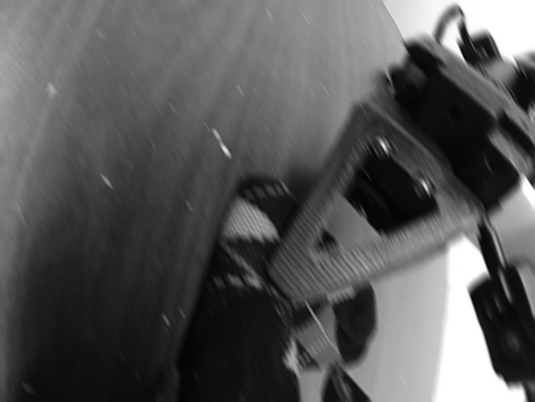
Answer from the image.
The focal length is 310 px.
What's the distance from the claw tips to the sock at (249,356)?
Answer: Approximately 0.021 metres.
